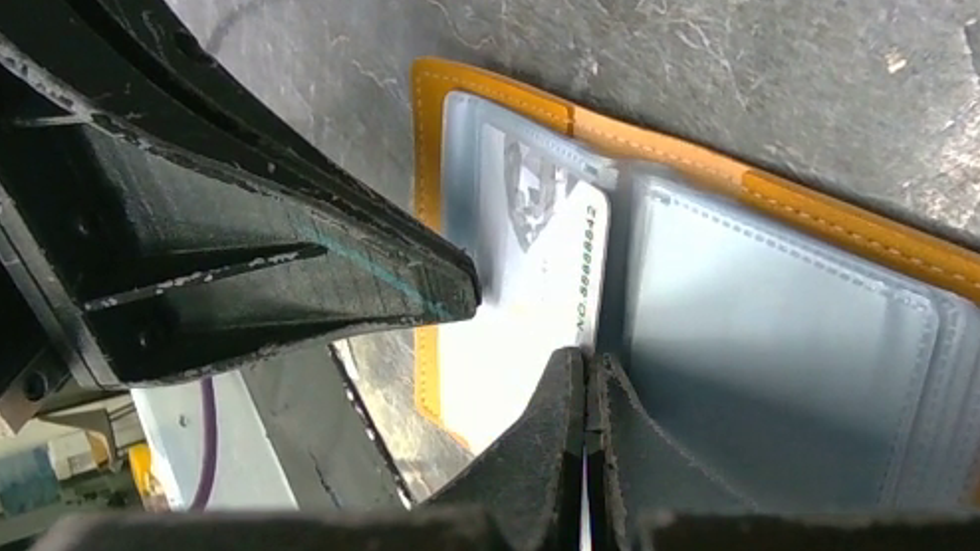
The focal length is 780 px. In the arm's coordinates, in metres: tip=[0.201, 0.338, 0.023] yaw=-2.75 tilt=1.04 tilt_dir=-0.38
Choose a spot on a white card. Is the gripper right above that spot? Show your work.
White card: at (540, 244)
Where the gripper would land: (639, 351)
Gap right in the image ~ -0.020 m
Gap up in the image ~ 0.020 m
Image right, in the arm's axes = (cos(yaw), sin(yaw)) = (cos(-2.75), sin(-2.75)) = (-0.924, -0.382)
Image up, in the arm's axes = (-sin(yaw), cos(yaw)) = (0.382, -0.924)
Move = gap right * image right + gap up * image up = -0.020 * (-0.924, -0.382) + 0.020 * (0.382, -0.924) = (0.026, -0.011) m
New position = tip + move = (0.201, 0.338) + (0.026, -0.011) = (0.227, 0.327) m
Length of the move = sqrt(0.026**2 + (-0.011)**2) = 0.028 m
Lined up (within 0.02 m)? 0.028 >= 0.02, so no
